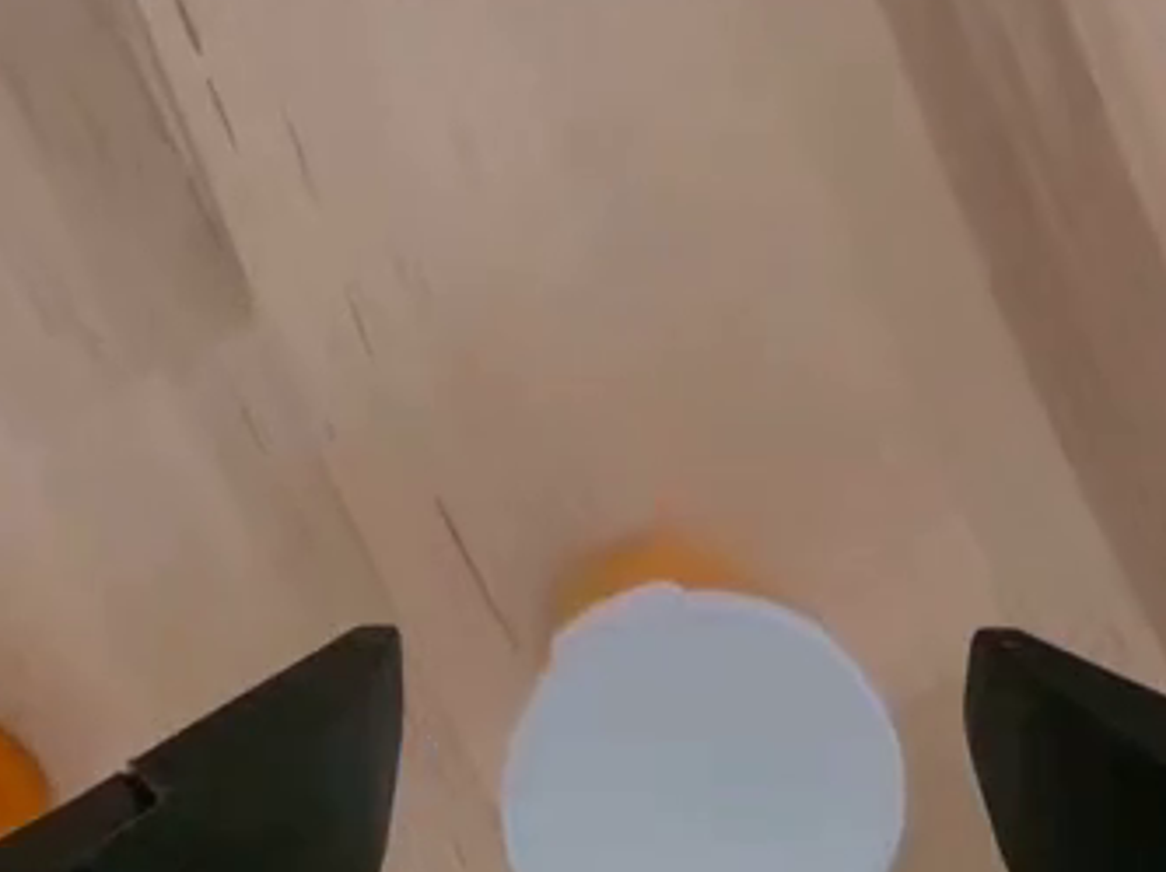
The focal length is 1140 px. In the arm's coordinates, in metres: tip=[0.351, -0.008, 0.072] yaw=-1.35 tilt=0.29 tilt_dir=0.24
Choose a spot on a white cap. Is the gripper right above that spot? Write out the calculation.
White cap: pixel (705, 765)
Where the gripper would land: (689, 638)
Gap right in the image: about 0.002 m
Gap up in the image: about -0.014 m
Image right, in the arm's axes = (cos(yaw), sin(yaw)) = (cos(-1.35), sin(-1.35)) = (0.219, -0.976)
Image up, in the arm's axes = (-sin(yaw), cos(yaw)) = (0.976, 0.219)
Move = gap right * image right + gap up * image up = 0.002 * (0.219, -0.976) + (-0.014) * (0.976, 0.219) = (-0.013, -0.005) m
New position = tip + move = (0.351, -0.008) + (-0.013, -0.005) = (0.338, -0.013) m
Length of the move = sqrt((-0.013)^2 + (-0.005)^2) = 0.014 m
Lined up (within 0.02 m)? 0.014 < 0.02, so yes
